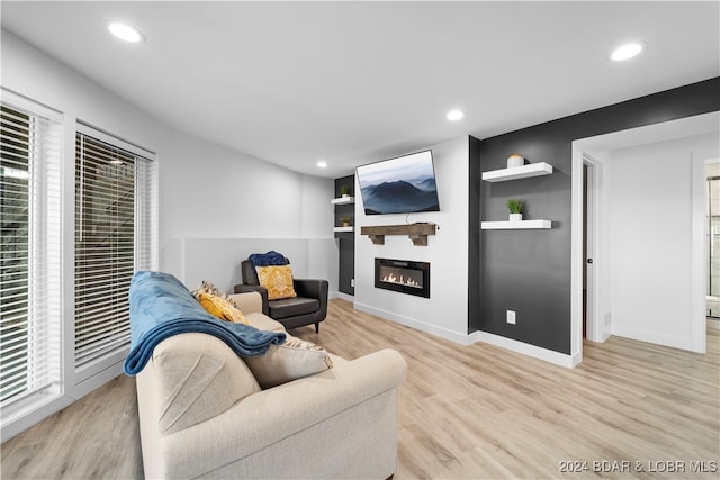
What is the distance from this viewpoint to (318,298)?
12.4 feet

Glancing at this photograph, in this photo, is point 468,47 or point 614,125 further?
point 614,125

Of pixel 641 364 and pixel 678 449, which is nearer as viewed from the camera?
pixel 678 449

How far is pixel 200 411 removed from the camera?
1.02 meters

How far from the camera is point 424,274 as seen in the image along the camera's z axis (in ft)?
12.9

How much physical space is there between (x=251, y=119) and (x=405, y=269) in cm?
259

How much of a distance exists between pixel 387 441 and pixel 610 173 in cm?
399

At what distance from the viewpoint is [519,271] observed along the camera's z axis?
3.27 meters

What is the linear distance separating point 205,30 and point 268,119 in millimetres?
1294

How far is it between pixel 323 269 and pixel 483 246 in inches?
117

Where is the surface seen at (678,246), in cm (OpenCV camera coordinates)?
(336, 7, 328)

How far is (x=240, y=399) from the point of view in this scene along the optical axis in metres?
1.13

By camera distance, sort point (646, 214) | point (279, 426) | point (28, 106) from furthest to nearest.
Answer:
point (646, 214) > point (28, 106) > point (279, 426)

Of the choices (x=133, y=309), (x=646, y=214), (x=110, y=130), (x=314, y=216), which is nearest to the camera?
(x=133, y=309)

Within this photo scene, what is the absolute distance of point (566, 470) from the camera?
162cm

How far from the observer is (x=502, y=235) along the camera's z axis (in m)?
3.40

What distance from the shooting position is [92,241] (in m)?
2.49

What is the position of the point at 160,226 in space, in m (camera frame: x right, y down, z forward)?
(-2.08, -0.14, 3.25)

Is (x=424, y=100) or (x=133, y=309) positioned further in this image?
(x=424, y=100)

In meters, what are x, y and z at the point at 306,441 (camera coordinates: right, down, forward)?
(-0.21, 0.78, 1.20)

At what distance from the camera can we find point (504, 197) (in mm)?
3385

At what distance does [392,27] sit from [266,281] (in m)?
3.01

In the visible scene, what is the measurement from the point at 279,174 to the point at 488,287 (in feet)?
11.6
